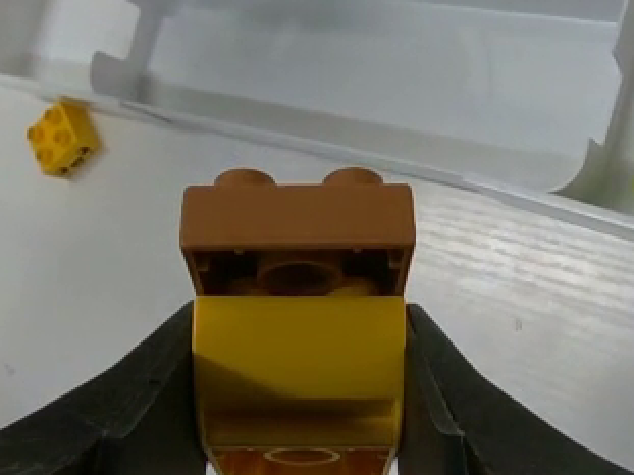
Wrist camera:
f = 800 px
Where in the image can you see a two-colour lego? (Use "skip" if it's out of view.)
(294,245)
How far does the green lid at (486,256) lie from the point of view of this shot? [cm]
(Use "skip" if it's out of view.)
skip
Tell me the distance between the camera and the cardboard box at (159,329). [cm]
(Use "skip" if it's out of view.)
skip
